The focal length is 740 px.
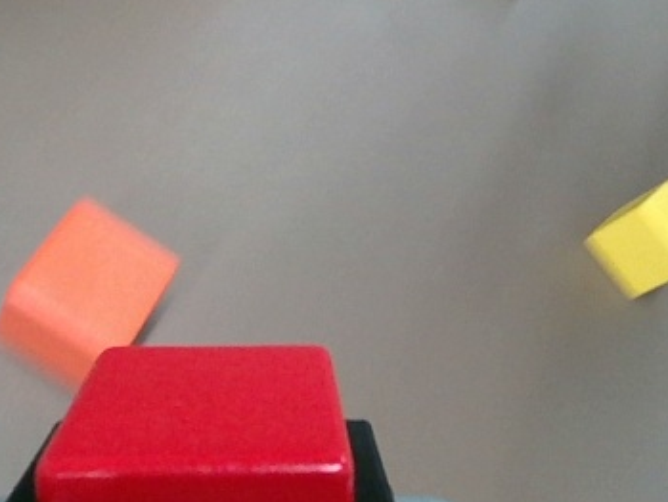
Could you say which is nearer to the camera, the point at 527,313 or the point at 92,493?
the point at 92,493

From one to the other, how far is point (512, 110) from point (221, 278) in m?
0.281

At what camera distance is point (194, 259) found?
36.6cm

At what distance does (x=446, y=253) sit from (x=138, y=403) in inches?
13.16

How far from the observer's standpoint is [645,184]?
58.1cm

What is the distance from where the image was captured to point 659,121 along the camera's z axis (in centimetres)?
63.3

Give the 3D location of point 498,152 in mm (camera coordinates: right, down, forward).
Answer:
(111, -68, 517)

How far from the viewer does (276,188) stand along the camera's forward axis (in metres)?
0.410

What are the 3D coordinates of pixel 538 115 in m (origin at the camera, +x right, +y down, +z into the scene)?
(0.150, -0.101, 0.559)

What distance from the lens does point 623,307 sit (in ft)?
1.654

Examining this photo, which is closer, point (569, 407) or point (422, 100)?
point (569, 407)

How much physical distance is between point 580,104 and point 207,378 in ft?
1.696

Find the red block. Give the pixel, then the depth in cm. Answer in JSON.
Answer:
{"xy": [198, 478], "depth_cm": 11.5}

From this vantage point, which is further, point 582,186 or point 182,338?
point 582,186

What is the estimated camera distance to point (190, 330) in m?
0.349

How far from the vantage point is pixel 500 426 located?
0.412 m

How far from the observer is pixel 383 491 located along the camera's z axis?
13.6cm

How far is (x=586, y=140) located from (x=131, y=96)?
350mm
